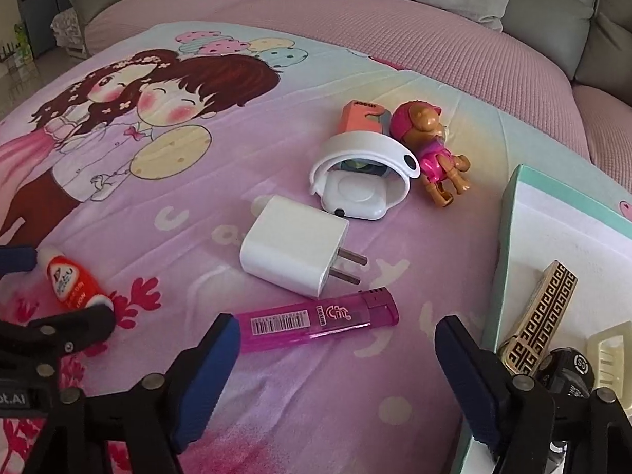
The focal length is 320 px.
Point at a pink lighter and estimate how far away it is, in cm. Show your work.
Pixel: (317, 320)
Edge pixels: (313, 300), (320, 337)
Apparent span = sqrt((320 - 313)^2 + (337 - 300)^2) = 38 px
Real span ≈ 1.7 cm
Depth = focal length * real span / apparent span = 320 * 1.7 / 38 = 14.3 cm
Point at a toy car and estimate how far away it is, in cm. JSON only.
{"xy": [569, 372], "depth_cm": 10.7}
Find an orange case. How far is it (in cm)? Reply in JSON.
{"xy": [363, 117], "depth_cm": 21.8}
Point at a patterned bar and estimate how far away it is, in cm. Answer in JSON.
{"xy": [543, 307], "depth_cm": 13.5}
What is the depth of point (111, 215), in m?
0.171
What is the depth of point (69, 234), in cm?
15.8
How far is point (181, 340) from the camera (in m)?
0.132
